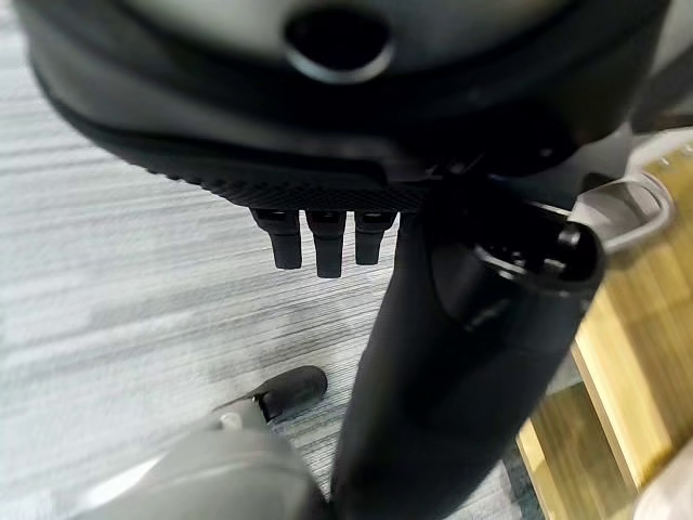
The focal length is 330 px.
Estimate the true distance between the surface at (434, 353) and the surface at (493, 414). I need it in mm. Tell me briefly. Answer: Around 17 mm.
Camera distance of the surface at (434, 353) in mm? Tell me briefly. Answer: Approximately 63 mm.
So how far is the surface at (149, 482) from the surface at (79, 176) in mm? Tell me briefly. Answer: Around 608 mm, point to point.
Camera distance of the surface at (85, 272) in mm? Tell me briefly. Answer: Approximately 524 mm.
Is the surface at (493, 414) at less than 30 mm from the camera? Answer: No
Find the distance between the surface at (468, 397) and the camera. I need it in mm. Tell me briefly. Answer: The depth is 63 mm.
What's the 3D distance the surface at (315, 426) to the surface at (85, 272) in mm? Tell me briefly. Answer: Somewhere around 447 mm.
